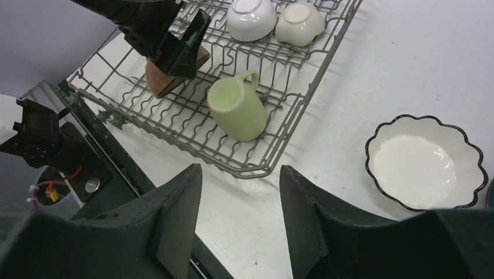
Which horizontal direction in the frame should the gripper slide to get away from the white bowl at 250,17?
Left
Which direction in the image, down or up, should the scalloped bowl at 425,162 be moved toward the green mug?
Up
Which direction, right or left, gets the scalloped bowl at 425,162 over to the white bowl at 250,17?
Left
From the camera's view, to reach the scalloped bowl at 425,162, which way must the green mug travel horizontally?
Right
